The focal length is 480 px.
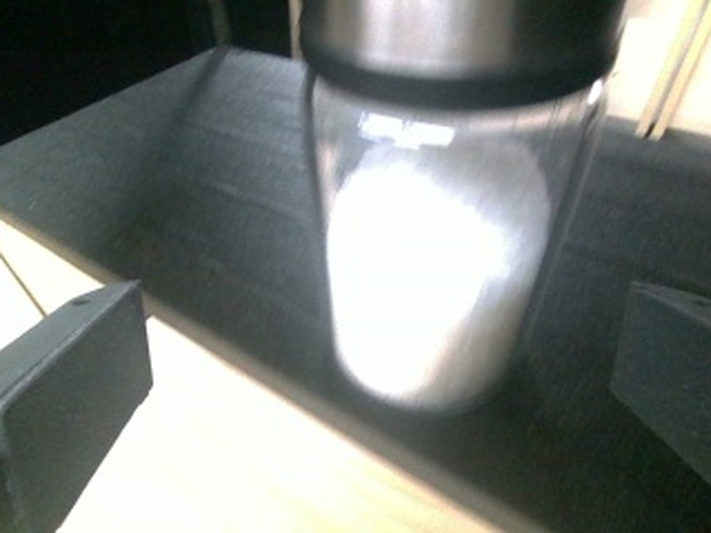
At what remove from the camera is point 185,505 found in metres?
0.239

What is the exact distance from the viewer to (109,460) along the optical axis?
0.839 ft

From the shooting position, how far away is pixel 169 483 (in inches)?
9.74

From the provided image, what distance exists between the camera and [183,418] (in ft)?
0.906

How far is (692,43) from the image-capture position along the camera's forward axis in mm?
988

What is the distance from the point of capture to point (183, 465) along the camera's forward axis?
0.255 m

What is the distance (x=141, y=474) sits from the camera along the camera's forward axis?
25.1 cm

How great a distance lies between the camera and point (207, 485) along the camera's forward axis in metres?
0.247
